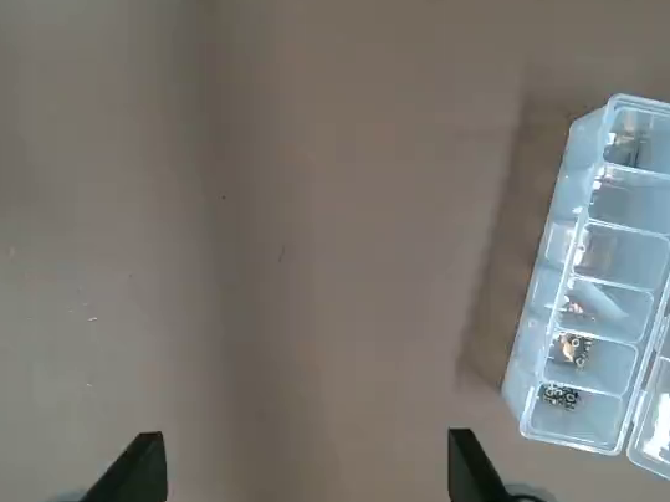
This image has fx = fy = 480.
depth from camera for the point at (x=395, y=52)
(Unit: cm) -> I'd say 55.7 cm.
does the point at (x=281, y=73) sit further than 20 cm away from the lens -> yes
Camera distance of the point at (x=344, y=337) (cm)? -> The camera is 59.4 cm from the point at (x=344, y=337).
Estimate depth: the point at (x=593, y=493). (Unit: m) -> Depth: 0.597 m.
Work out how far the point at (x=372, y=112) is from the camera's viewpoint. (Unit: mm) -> It's 565 mm away.
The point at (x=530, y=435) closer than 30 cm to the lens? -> no
